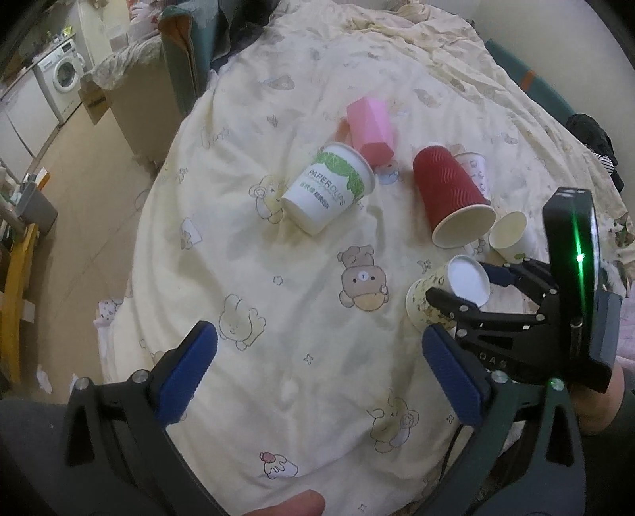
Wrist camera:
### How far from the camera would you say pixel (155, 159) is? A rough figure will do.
76 centimetres

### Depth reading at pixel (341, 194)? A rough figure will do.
23 centimetres

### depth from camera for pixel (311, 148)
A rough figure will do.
30 centimetres

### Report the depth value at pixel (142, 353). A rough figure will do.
17 centimetres

